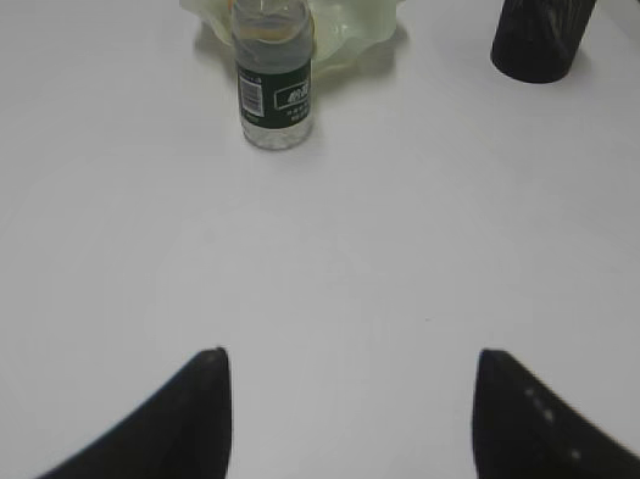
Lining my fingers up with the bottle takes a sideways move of 52 millimetres left.
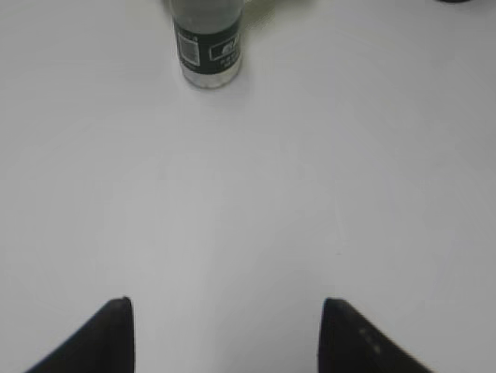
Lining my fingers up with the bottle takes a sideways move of 12 millimetres left.
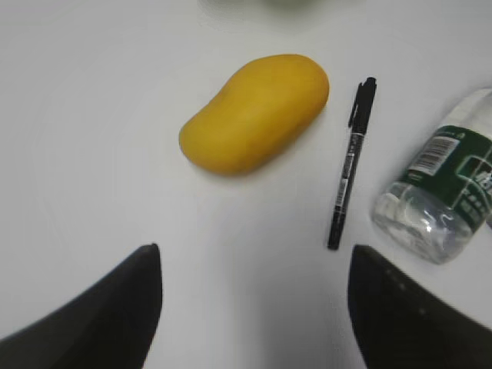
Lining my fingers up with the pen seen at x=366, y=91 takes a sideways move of 90 millimetres right.
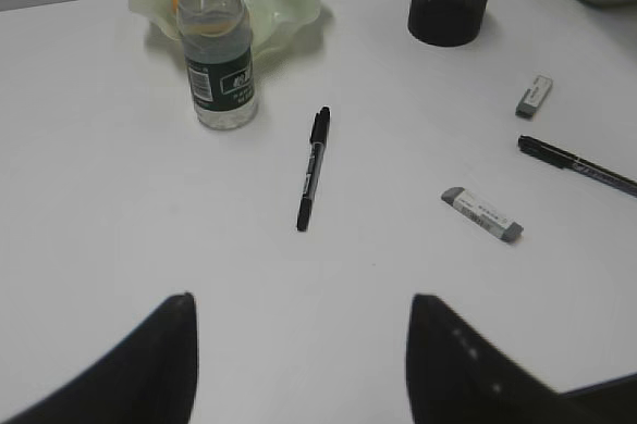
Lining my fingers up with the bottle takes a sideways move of 65 millimetres left.
